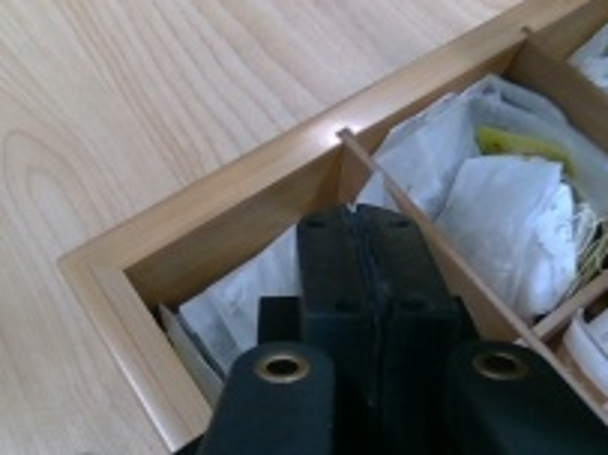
**Distance from camera to the tea bags located at <501, 205>: does it exceed 30cm? Answer yes or no.**
no

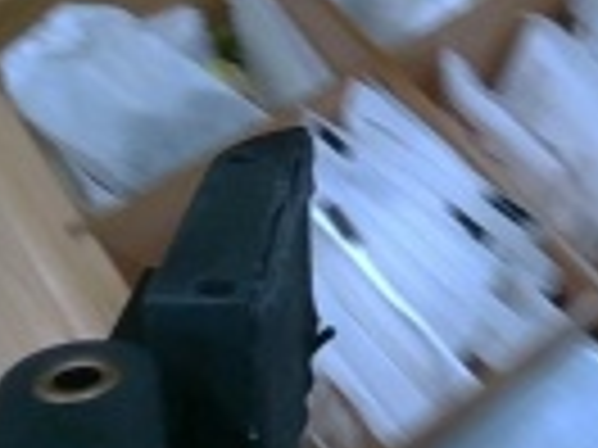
**Distance from camera to point <582, 368>: does it exceed 10cm? Answer yes or no.**
yes

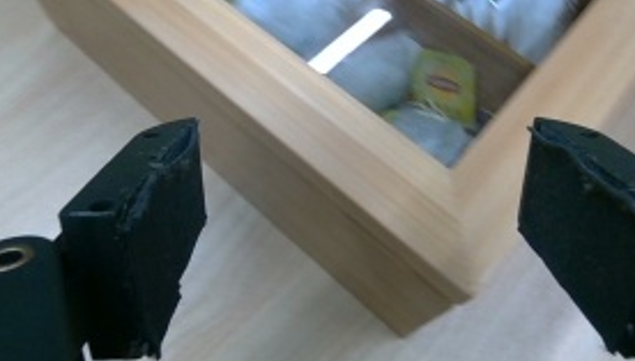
**Distance from camera to the box located at <302, 152>: does it exceed 7cm? Answer yes or no.**
yes

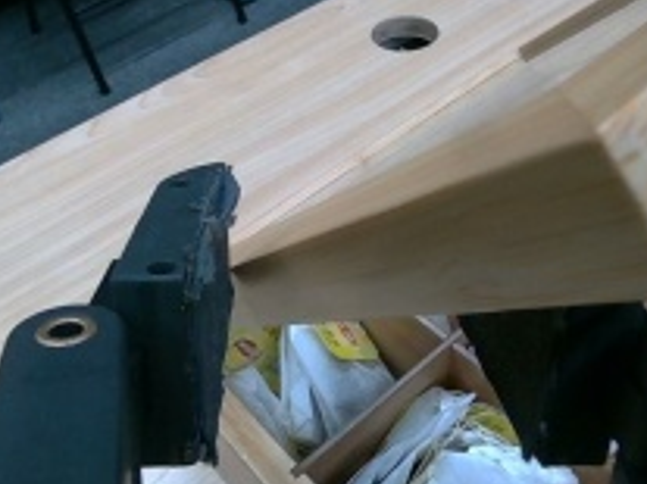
**Distance from camera to point <229, 391>: does it exceed 18cm? Answer yes or no.**
yes

